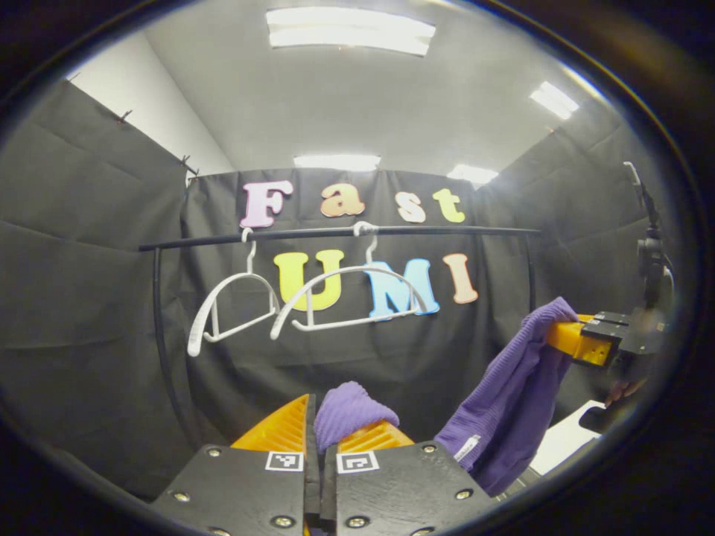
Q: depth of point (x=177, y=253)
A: around 94.5 centimetres
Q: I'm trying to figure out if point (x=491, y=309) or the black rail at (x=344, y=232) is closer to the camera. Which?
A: the black rail at (x=344, y=232)
